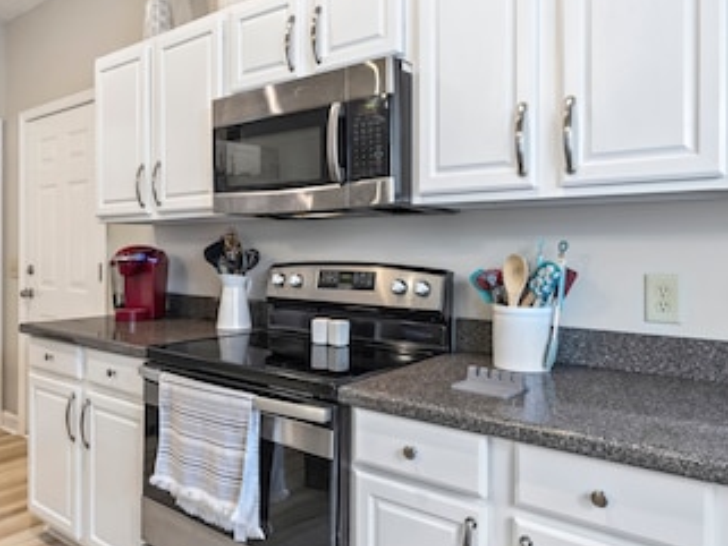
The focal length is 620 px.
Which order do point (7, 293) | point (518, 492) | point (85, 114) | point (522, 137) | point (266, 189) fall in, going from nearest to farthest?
point (518, 492) → point (522, 137) → point (266, 189) → point (85, 114) → point (7, 293)

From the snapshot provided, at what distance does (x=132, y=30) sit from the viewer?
3.14m

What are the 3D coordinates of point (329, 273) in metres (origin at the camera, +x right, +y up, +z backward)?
(-0.13, 0.01, -2.21)

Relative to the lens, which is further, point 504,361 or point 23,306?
point 23,306

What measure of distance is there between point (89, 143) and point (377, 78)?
2.36 metres

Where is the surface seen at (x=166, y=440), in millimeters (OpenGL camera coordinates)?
(-603, -500, -1859)

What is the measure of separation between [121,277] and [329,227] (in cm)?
102

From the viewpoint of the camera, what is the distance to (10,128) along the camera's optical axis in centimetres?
400

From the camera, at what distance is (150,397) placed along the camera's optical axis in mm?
1918

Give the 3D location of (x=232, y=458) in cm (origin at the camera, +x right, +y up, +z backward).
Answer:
(-36, -50, -168)

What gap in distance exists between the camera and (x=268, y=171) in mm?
2005

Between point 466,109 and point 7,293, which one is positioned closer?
point 466,109

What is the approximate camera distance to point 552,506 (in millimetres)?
1256

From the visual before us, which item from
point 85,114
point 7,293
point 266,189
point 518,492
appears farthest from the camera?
point 7,293

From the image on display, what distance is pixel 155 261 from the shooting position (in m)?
2.71

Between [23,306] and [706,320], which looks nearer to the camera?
[706,320]

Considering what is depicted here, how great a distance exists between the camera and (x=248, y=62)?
6.84 ft

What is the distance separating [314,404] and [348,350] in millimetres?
504

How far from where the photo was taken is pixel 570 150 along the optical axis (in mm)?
1490

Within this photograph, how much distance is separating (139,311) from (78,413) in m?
0.55

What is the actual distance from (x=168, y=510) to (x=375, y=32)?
159 centimetres

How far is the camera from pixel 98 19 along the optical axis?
3313mm

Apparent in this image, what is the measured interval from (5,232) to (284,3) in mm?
3063
